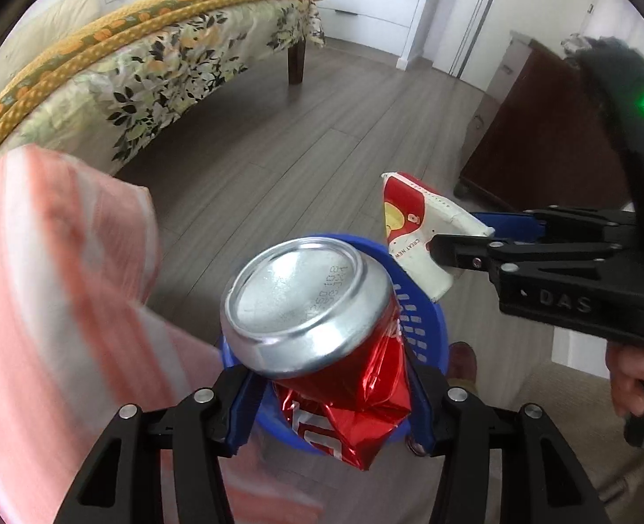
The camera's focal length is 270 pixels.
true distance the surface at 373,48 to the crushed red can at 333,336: 1819 millimetres.
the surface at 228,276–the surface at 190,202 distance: 257 millimetres.
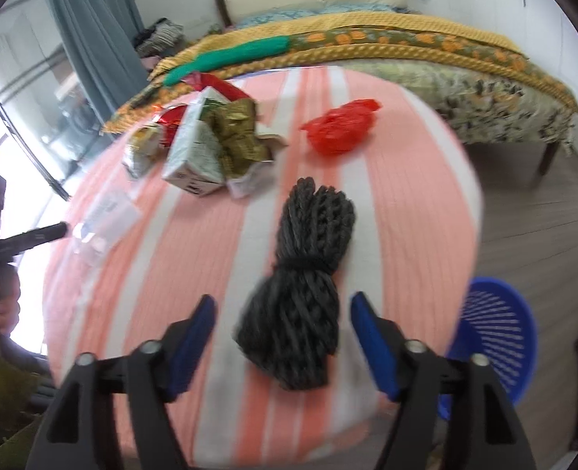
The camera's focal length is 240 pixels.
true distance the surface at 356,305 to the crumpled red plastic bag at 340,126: 166 millimetres.
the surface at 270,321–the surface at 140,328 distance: 127 millimetres.
